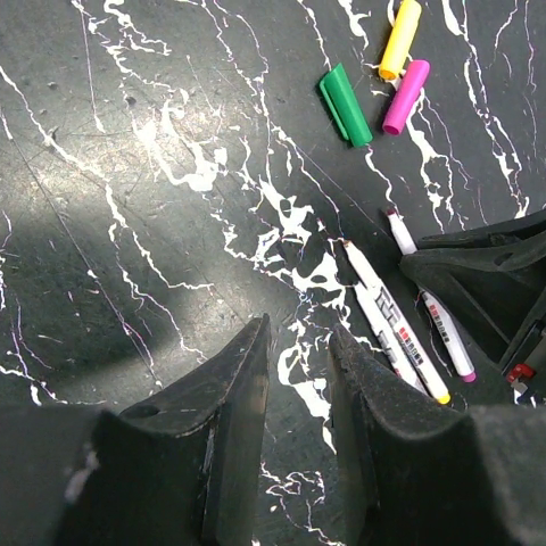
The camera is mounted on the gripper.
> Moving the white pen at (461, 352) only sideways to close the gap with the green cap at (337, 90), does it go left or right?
left
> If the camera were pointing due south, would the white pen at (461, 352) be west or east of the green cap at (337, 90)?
west
